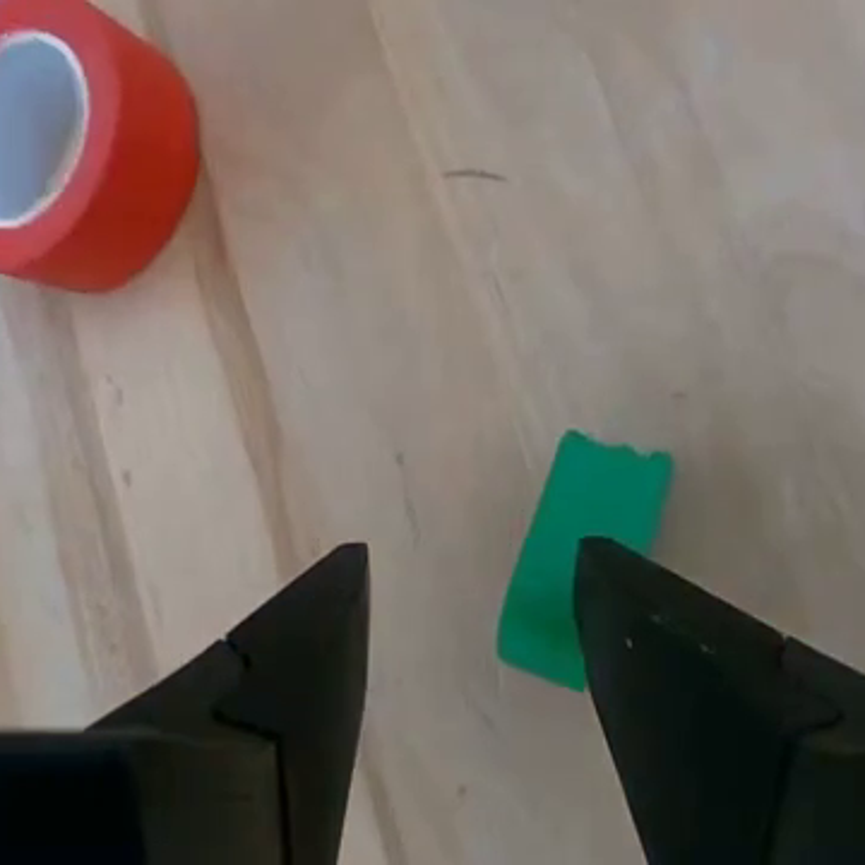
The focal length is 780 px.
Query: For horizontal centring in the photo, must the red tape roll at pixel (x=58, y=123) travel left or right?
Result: right
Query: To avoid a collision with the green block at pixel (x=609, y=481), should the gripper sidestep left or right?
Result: left
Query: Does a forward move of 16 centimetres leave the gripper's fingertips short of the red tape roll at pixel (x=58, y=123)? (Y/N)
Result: N
